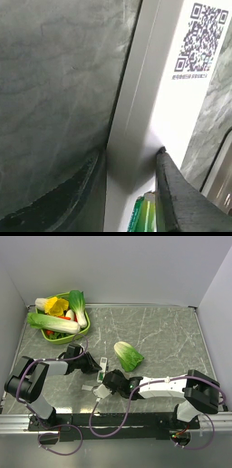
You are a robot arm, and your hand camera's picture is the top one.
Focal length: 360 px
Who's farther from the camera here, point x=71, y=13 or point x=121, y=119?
Point x=121, y=119
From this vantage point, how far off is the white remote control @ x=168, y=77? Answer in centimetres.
12.6 cm
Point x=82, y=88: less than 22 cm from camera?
Yes
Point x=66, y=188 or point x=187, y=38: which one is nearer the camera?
Point x=66, y=188
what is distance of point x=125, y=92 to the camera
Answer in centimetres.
13.8 cm
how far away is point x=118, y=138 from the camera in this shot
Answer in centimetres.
14.4 cm
